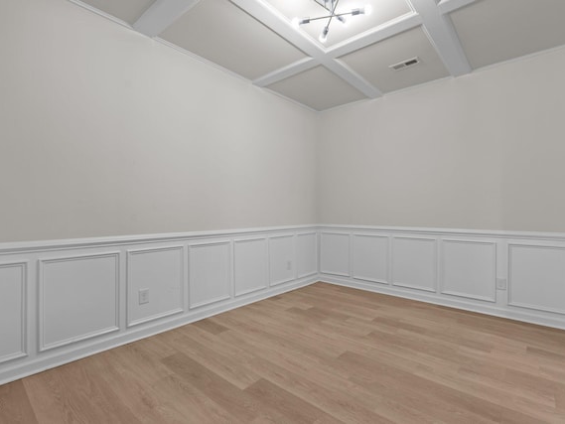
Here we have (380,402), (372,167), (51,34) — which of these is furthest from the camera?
(372,167)

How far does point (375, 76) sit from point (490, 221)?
2.17m

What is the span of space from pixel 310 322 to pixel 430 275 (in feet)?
5.84

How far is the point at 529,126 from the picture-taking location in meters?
3.19

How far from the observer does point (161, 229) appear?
2973 millimetres

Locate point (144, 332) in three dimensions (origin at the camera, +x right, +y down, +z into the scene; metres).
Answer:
(-1.28, 1.12, 2.82)

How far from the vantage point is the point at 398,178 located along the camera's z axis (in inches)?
164

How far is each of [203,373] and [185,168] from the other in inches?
77.2

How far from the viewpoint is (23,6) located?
218cm

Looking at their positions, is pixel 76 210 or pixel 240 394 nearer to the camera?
pixel 240 394

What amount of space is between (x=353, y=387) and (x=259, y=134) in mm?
3110

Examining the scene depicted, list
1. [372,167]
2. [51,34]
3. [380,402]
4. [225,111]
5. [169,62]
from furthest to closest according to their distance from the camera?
[372,167] → [225,111] → [169,62] → [51,34] → [380,402]

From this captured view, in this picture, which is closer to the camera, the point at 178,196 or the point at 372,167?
the point at 178,196

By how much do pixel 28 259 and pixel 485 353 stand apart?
3625 mm

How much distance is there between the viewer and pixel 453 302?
3683 mm

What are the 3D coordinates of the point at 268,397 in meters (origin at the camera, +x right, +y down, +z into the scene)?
(-0.09, 1.18, 1.92)

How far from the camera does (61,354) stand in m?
2.33

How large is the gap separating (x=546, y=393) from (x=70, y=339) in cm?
340

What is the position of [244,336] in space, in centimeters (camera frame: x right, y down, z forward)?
(-35, 116, 284)

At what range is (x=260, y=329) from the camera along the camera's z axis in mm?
3011

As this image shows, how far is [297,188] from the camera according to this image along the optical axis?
4682 mm

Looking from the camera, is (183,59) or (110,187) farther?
(183,59)

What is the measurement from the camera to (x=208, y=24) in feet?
8.77
